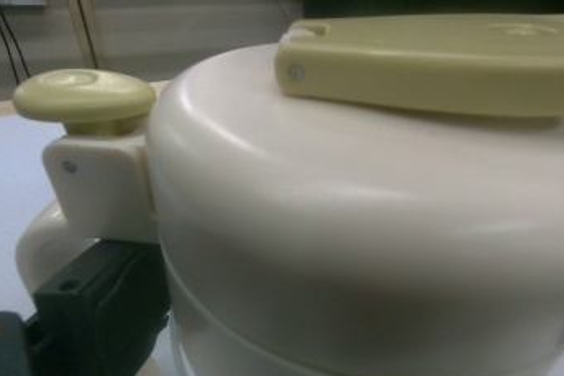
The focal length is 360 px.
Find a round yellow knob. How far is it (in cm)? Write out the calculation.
Location: (84, 92)
Edges: (13, 101), (153, 101)
Size in the image = 153 - 13 = 140 px
True size: about 2.1 cm
Distance = focal length * true size / size in the image = 360 * 2.1 / 140 = 5.4 cm
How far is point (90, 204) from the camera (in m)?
0.060
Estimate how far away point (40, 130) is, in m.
0.276
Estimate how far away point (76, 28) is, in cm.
114.8
